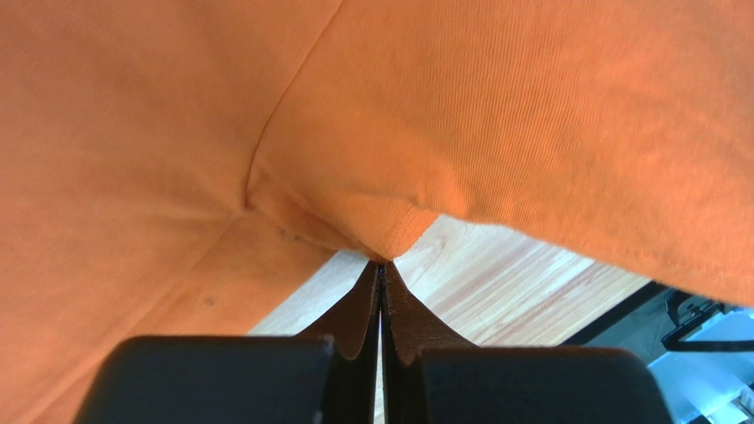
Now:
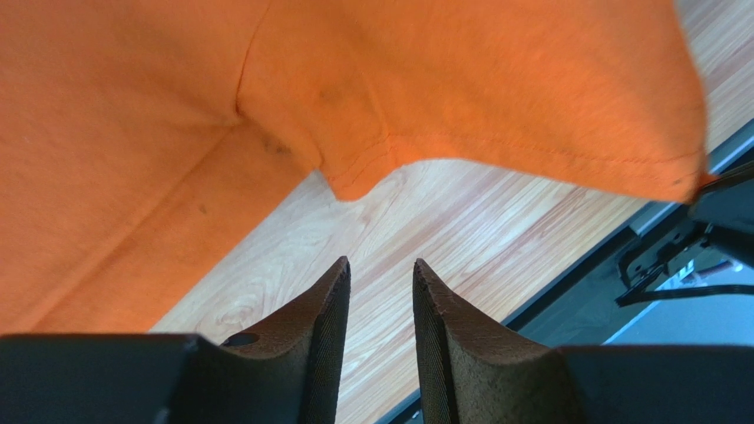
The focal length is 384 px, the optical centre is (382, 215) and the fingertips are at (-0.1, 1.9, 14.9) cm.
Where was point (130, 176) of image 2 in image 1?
[120, 280]
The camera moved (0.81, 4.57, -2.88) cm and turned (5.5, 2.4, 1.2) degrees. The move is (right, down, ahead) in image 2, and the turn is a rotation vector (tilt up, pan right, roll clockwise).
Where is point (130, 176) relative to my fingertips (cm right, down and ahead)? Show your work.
Same point in image 1: (120, 280)
Lens distortion: small
Without the rotation = (120, 280) rotated by (-5.5, -2.4, -1.2) degrees = (91, 327)
Shift in y = 327 - 176 = 151 px
Pixels from centre = 327 - 215 = 112 px
Depth = (focal length · move down - pixels from centre · move ahead) / shift = (384 · 4.57 - 112 · (-2.88)) / 151 = (1754.88 - (-322.56)) / 151 = 2077.44 / 151 = 13.8 cm
Right of the camera = (x - centre x) · depth / focal length = (130 - 382) · 13.8 / 384 = -9.1 cm
Down from the camera = (y - centre y) · depth / focal length = (176 - 215) · 13.8 / 384 = -1.4 cm
Offset = (right, down, depth) - fingertips = (-9.1, -1.4, 13.8) - (-0.1, 1.9, 14.9) = (-9.0, -3.3, -1.1) cm
If I closed now, would that point be between the fingertips? no
